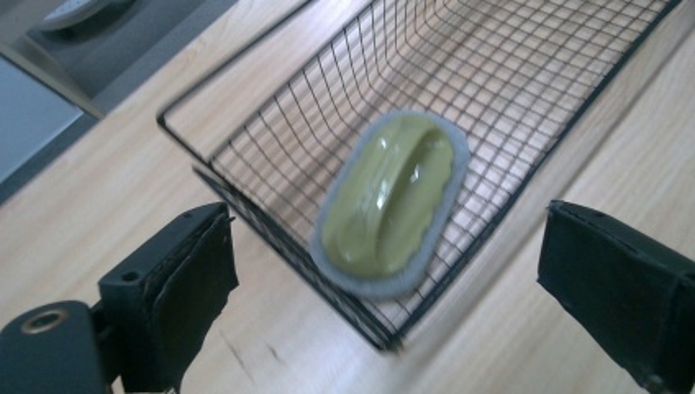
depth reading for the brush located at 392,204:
21.6 cm
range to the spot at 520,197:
24.2 cm
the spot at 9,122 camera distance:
101.3 cm
